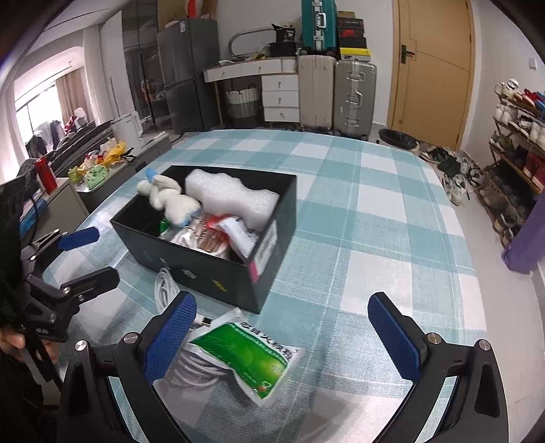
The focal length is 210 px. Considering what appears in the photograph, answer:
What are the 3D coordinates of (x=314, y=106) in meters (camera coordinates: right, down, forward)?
(0.271, -1.121, 1.547)

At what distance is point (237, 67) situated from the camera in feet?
4.67

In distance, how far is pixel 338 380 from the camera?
0.438 ft

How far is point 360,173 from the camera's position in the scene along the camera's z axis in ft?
1.16

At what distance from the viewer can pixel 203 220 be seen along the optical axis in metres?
0.19

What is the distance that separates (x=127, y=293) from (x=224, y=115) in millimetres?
2314

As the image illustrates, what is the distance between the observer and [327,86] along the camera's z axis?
1.37 metres

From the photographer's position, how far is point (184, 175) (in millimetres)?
246

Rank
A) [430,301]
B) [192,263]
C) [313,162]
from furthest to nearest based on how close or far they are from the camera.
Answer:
[313,162] → [430,301] → [192,263]

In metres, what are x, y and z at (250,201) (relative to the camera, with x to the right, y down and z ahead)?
(-0.030, -0.032, 0.189)

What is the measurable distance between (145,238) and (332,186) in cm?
27.0

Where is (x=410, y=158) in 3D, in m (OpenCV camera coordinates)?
(0.313, -0.190, 0.416)

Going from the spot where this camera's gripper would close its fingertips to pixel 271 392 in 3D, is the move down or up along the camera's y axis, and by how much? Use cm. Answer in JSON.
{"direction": "down", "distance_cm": 6.2}

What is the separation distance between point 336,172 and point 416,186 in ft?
0.52

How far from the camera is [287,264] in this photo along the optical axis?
0.22 meters

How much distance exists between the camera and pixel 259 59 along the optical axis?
134.2 centimetres

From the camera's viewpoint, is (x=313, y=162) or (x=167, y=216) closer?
(x=167, y=216)

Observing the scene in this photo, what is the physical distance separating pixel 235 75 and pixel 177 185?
1.97m

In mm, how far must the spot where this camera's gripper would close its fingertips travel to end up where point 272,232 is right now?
54

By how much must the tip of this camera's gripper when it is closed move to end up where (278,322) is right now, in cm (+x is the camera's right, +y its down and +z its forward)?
(-0.5, 4.0, 4.4)

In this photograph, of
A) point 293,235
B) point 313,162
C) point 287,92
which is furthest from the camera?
point 287,92

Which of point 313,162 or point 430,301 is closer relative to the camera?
point 430,301

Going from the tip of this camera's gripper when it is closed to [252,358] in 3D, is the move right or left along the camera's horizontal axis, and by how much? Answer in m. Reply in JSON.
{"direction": "left", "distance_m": 0.021}

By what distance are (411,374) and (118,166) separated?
1119 mm

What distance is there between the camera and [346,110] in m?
1.47

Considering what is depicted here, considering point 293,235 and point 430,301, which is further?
point 293,235
